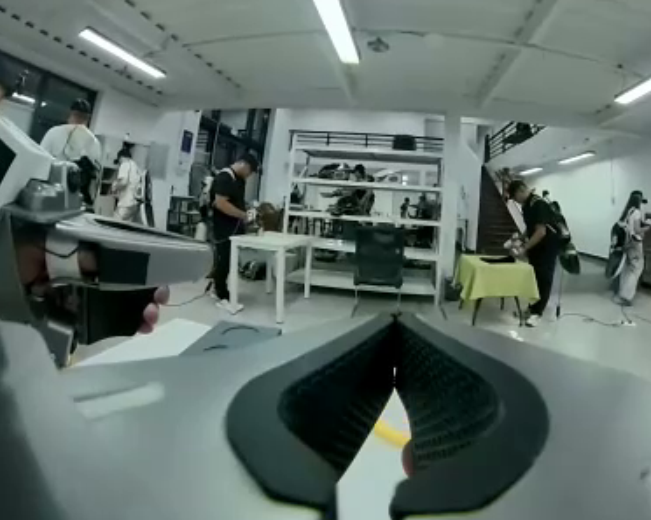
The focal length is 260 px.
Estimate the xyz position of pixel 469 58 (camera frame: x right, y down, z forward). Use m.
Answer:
(1.477, -2.140, 2.011)

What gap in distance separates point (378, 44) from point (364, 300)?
9.117 ft

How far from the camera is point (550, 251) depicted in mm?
2108

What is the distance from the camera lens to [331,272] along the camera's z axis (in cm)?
378.2

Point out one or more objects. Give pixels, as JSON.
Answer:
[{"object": "yellow handle", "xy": [391, 435]}]

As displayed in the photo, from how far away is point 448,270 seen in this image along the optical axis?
10.883 ft

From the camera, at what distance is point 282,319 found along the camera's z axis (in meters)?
2.683

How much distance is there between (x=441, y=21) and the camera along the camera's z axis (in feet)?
5.166

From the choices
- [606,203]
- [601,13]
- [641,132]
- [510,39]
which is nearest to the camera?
[601,13]

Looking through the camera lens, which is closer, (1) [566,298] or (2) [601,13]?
(2) [601,13]

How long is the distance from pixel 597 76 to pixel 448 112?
6.770 ft

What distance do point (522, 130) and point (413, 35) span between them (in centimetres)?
399.2

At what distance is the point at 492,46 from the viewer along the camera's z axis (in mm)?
1699

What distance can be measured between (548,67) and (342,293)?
3.769 metres

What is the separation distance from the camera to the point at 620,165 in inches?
106.42

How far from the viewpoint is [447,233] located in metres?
3.244

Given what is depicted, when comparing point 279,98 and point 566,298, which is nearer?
point 566,298

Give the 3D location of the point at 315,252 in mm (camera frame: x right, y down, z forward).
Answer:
(-150, -104, 4181)
